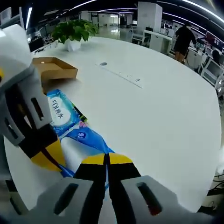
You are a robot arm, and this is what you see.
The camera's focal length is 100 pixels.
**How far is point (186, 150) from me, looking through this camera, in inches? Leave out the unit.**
8.1

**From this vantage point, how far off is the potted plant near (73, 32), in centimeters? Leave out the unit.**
51.1

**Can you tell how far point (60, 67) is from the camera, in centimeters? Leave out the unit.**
44.0

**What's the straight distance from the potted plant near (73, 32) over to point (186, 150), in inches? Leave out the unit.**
35.9

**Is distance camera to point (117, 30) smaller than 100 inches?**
no

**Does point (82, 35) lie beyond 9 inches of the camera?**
yes

